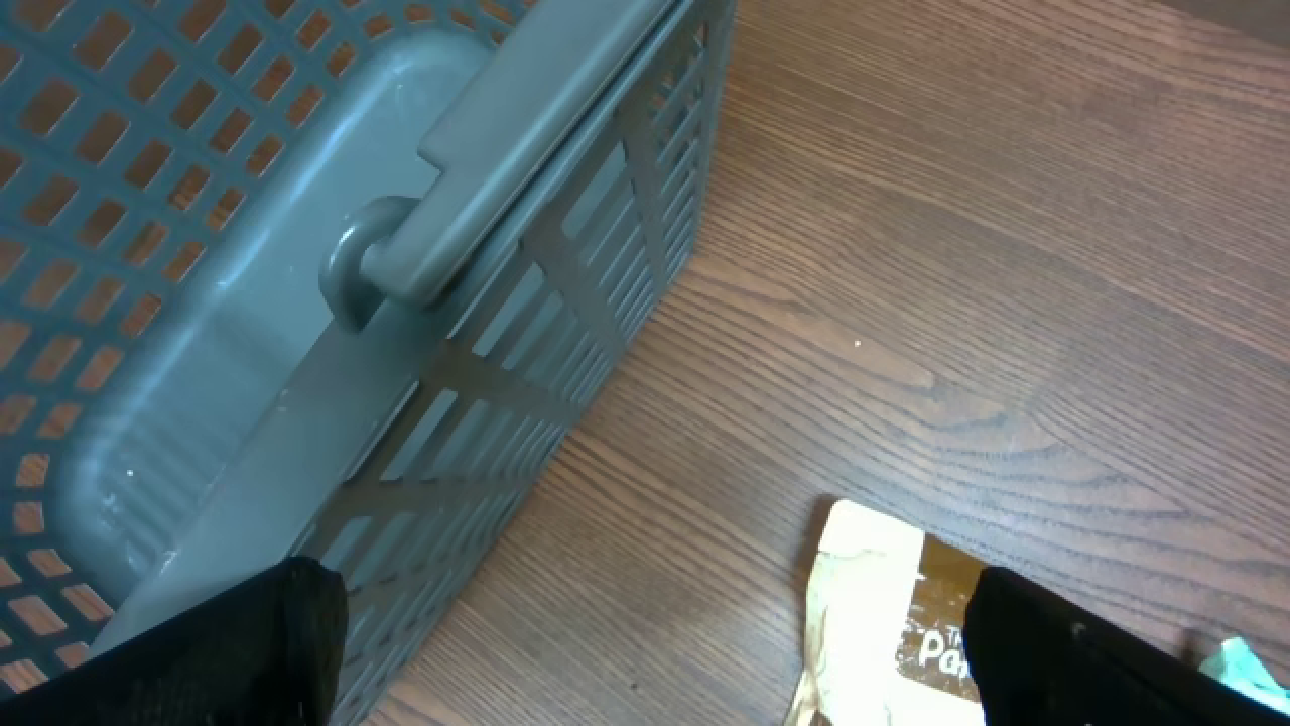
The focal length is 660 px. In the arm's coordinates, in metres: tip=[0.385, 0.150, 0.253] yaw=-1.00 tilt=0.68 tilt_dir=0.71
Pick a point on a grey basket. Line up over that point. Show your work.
Grey basket: at (230, 374)
Spot straight below the gripper: (698, 534)
Gap right in the image ≈ -0.269 m
Gap up in the image ≈ 0.087 m
Image right, in the arm's axes = (cos(yaw), sin(yaw)) = (cos(-1.00), sin(-1.00)) = (0.540, -0.841)
Image up, in the arm's axes = (-sin(yaw), cos(yaw)) = (0.841, 0.540)
Move = gap right × image right + gap up × image up = -0.269 × (0.540, -0.841) + 0.087 × (0.841, 0.540) = (-0.072, 0.273) m
Target = tip + move = (0.385, 0.150) + (-0.072, 0.273) = (0.313, 0.423) m
Distance to move = √((-0.072)² + 0.273²) = 0.282 m
Lined up before moving (within 0.02 m)? 0.282 ≥ 0.02, so no
